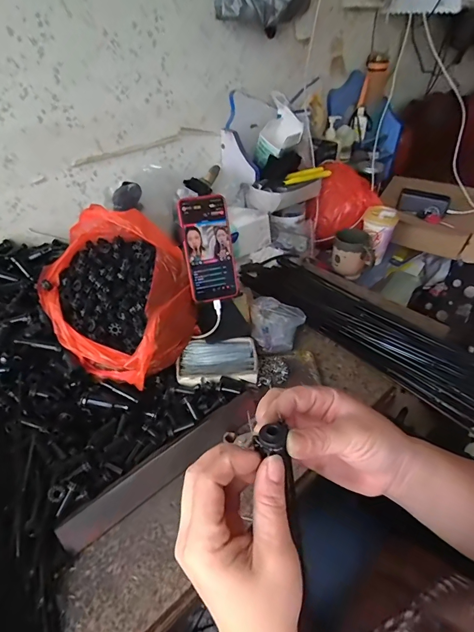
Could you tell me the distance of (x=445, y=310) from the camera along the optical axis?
1.302 metres

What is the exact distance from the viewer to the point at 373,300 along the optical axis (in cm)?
74.8

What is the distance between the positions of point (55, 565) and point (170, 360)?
10.90 inches

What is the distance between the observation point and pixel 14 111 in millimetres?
624

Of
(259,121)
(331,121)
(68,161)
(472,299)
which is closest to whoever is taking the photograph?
(68,161)

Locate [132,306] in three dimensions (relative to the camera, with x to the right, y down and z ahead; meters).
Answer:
(-0.162, -0.015, 0.555)

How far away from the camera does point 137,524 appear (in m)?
0.423

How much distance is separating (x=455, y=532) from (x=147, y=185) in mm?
730

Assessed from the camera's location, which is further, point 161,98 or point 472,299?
point 472,299

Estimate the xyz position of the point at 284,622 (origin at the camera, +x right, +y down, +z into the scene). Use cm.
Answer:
(2.6, 16.7, 19.5)

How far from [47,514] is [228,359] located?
316 millimetres

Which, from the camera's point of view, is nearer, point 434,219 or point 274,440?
point 274,440

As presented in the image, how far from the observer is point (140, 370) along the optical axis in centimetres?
50.5

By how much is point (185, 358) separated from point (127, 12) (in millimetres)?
659

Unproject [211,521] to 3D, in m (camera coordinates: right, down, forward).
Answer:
(-0.014, 0.116, 0.203)

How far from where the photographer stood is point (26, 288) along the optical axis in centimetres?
63.8

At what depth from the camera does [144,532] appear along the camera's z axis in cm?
41.6

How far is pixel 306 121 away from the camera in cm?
92.2

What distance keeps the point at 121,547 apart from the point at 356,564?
0.330 m

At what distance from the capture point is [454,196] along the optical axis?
107.8 centimetres

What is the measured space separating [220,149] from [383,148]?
2.316ft

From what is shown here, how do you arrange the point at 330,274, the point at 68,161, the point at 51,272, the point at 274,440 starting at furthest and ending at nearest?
the point at 330,274
the point at 68,161
the point at 51,272
the point at 274,440

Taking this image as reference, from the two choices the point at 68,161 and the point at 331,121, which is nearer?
the point at 68,161
